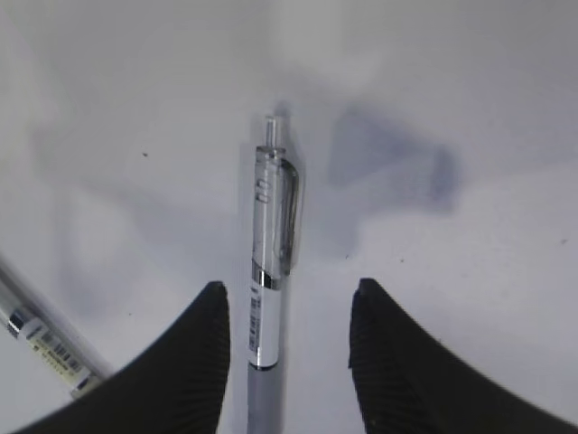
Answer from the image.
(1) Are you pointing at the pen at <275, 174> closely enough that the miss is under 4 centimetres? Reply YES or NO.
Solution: YES
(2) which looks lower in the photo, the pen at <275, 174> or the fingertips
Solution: The fingertips.
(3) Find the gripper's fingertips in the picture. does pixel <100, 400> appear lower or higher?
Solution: Lower.
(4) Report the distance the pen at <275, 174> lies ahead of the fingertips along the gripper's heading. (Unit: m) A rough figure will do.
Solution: 0.05 metres forward.
